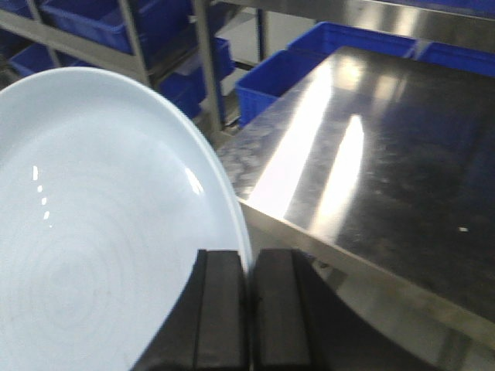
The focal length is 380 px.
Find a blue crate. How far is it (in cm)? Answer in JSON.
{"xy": [326, 38], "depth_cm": 190.1}
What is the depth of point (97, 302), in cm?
17.4
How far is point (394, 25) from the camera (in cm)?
72.4
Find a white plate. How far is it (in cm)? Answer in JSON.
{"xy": [116, 189], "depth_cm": 18.1}
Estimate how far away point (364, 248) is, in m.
0.43
